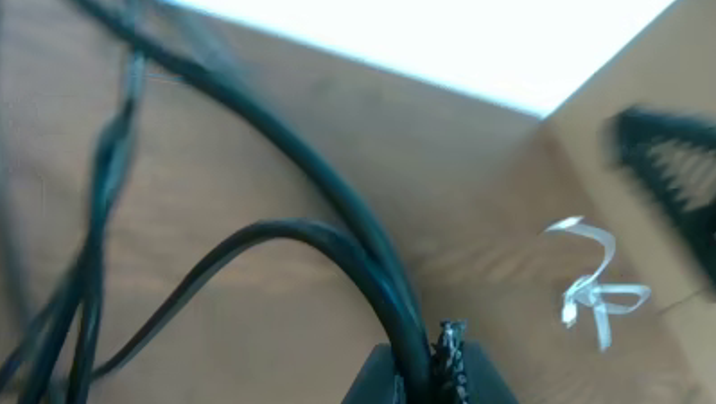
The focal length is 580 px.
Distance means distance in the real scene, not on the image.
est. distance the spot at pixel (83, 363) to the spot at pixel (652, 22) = 934 millimetres
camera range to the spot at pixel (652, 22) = 913 millimetres
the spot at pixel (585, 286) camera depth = 818 millimetres
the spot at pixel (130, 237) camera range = 462 millimetres
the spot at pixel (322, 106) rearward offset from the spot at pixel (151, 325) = 269 millimetres
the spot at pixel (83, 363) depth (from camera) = 393 millimetres
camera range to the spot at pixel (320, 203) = 603 millimetres
